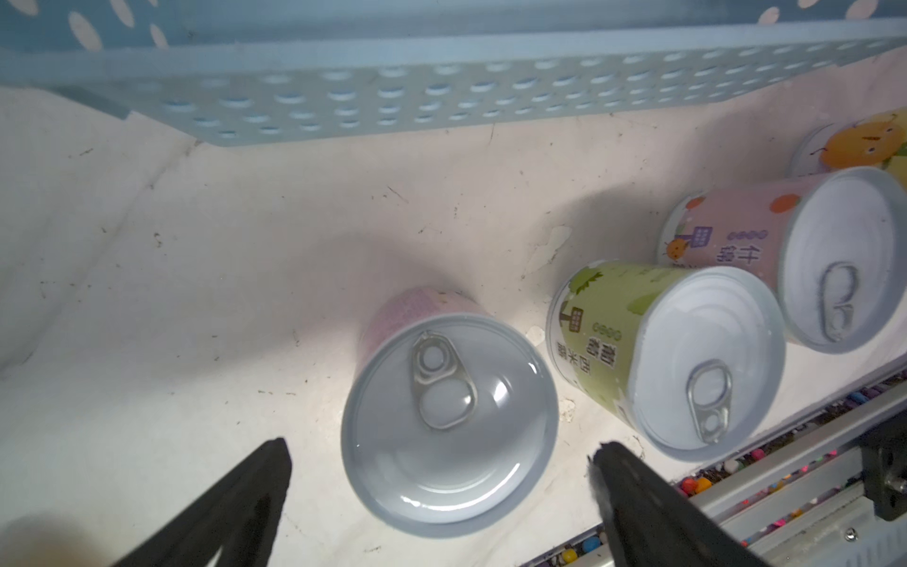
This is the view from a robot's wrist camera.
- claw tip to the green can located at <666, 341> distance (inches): 3.7
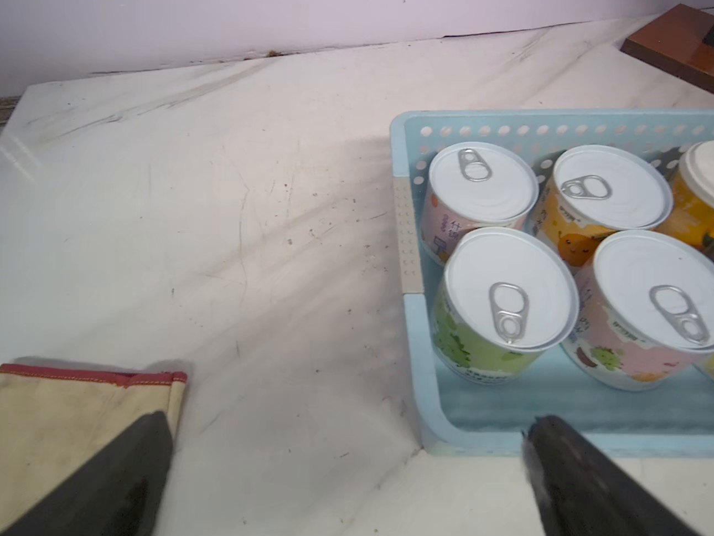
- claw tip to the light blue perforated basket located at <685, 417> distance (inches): 10.0
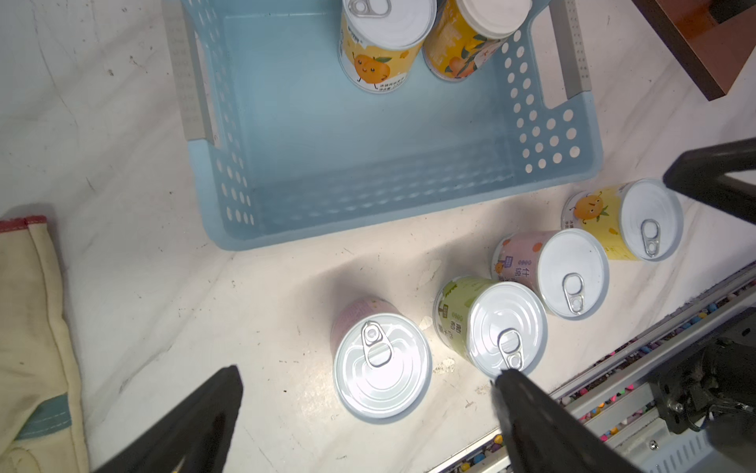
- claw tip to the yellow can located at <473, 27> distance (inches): 9.9
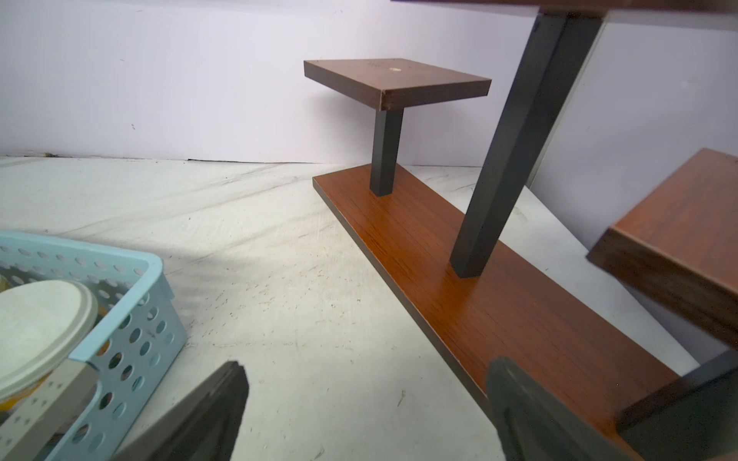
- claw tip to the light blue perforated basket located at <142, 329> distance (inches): 6.1
